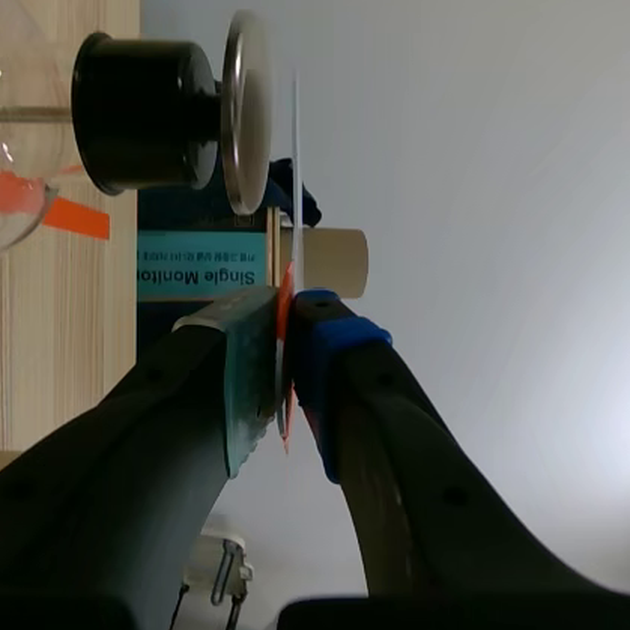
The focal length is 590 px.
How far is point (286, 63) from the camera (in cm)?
90.2
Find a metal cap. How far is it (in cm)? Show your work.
Location: (247, 109)
Edge pixels: (245, 11), (245, 215)
Apparent span = 215 - 11 = 204 px
Actual span ~ 4.7 cm
Distance = focal length * actual span / apparent span = 590 * 4.7 / 204 = 13.6 cm
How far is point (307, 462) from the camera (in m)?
1.801
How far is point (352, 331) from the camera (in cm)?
10.6
